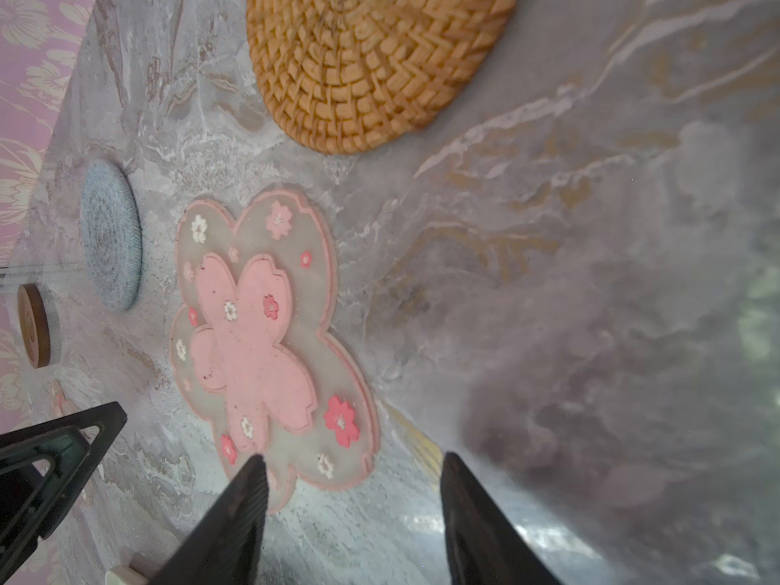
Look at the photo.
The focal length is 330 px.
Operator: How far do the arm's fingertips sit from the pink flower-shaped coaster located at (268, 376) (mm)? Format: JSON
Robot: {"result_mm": 74}
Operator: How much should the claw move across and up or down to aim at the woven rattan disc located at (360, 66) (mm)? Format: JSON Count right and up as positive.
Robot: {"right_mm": 4, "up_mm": 99}
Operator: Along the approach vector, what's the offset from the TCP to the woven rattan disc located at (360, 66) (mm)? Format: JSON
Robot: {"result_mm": 59}
